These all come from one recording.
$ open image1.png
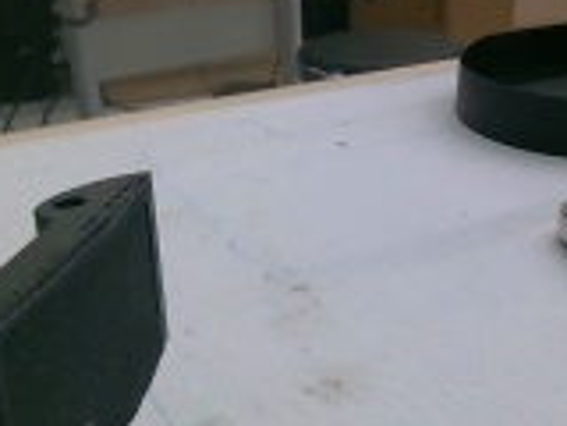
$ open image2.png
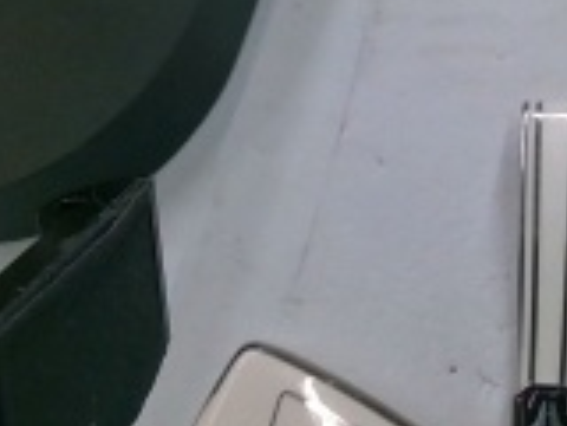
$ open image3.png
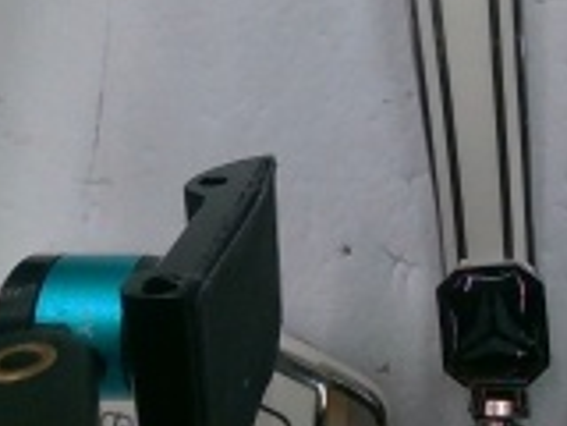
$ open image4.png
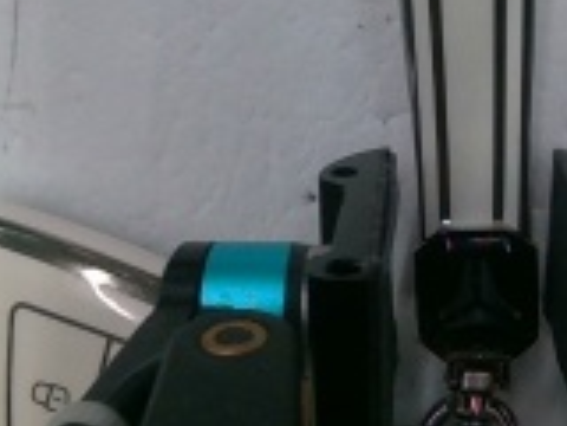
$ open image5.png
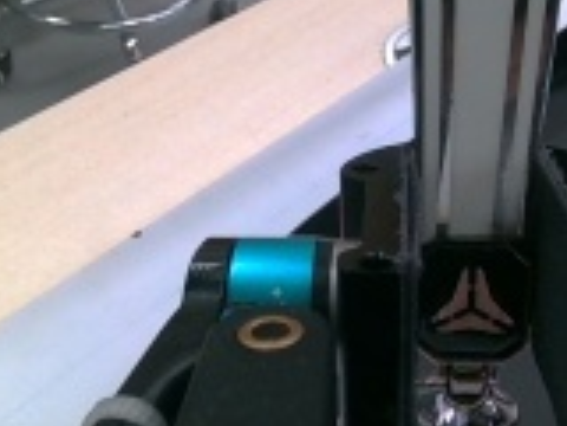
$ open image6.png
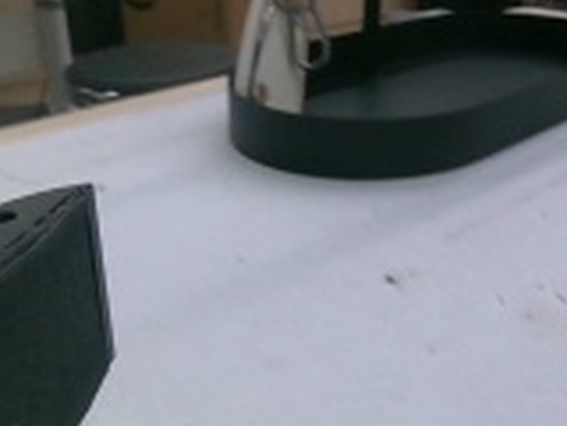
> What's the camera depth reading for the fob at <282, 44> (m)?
0.386
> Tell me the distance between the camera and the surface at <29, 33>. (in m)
1.950
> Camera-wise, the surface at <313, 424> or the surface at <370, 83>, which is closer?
surface at <313, 424>
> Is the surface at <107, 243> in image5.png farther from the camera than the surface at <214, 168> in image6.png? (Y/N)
N
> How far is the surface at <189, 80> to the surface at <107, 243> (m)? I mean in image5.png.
0.090
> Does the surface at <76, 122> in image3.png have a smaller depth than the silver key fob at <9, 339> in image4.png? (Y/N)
N
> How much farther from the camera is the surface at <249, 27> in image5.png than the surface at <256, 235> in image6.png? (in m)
0.048
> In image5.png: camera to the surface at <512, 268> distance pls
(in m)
0.088
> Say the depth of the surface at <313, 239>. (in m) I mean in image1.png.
0.301
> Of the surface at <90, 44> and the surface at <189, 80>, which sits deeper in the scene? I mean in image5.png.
surface at <90, 44>
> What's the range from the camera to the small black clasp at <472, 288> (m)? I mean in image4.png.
0.089
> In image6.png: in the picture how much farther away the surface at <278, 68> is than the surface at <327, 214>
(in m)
0.065
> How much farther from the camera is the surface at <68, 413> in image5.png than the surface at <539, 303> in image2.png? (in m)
0.034
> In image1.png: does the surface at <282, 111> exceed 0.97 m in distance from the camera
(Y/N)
N
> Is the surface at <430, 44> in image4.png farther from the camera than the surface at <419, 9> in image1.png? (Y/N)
N
